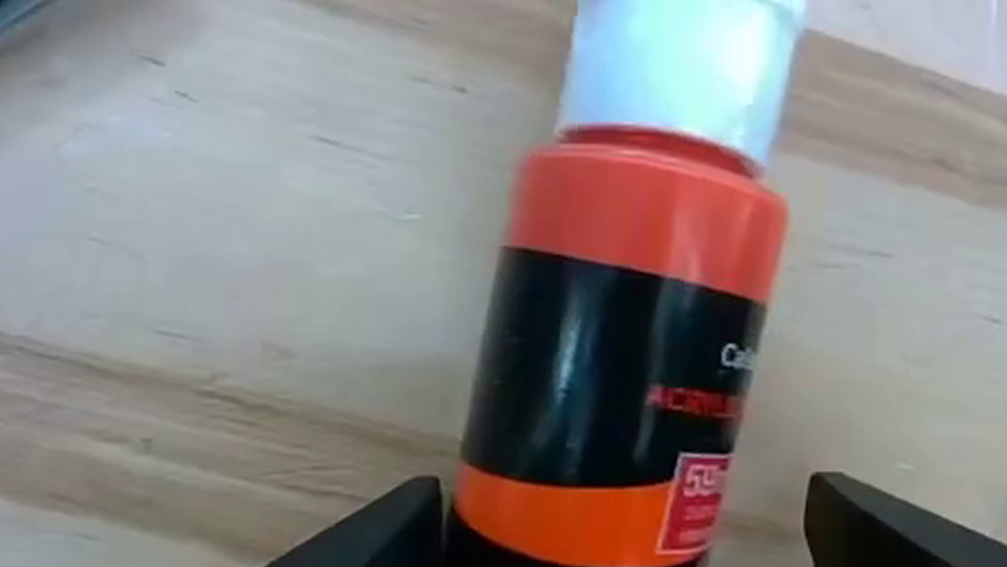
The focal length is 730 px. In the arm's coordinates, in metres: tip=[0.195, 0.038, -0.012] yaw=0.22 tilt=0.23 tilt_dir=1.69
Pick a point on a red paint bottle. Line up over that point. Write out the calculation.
Red paint bottle: at (611, 441)
Spot straight below the gripper: (648, 516)
Offset right in the image ≈ -0.007 m
Offset up in the image ≈ 0.017 m
Image right, in the arm's axes = (cos(yaw), sin(yaw)) = (cos(0.22), sin(0.22)) = (0.976, 0.218)
Image up, in the arm's axes = (-sin(yaw), cos(yaw)) = (-0.218, 0.976)
Move = offset right × image right + offset up × image up = -0.007 × (0.976, 0.218) + 0.017 × (-0.218, 0.976) = (-0.011, 0.015) m
Goal = tip + move = (0.195, 0.038) + (-0.011, 0.015) = (0.184, 0.053) m
Distance to move = √((-0.011)² + 0.015²) = 0.019 m
Lined up before moving (within 0.02 m)? 0.019 < 0.02, so yes
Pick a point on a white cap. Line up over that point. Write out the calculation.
White cap: at (678, 78)
Spot straight below the gripper: (648, 516)
Offset right in the image ≈ 0.001 m
Offset up in the image ≈ 0.057 m
Image right, in the arm's axes = (cos(yaw), sin(yaw)) = (cos(0.22), sin(0.22)) = (0.976, 0.218)
Image up, in the arm's axes = (-sin(yaw), cos(yaw)) = (-0.218, 0.976)
Move = offset right × image right + offset up × image up = 0.001 × (0.976, 0.218) + 0.057 × (-0.218, 0.976) = (-0.011, 0.056) m
Goal = tip + move = (0.195, 0.038) + (-0.011, 0.056) = (0.184, 0.094) m
Distance to move = √((-0.011)² + 0.056²) = 0.057 m
Lined up before moving (within 0.02 m)? 0.057 ≥ 0.02, so no
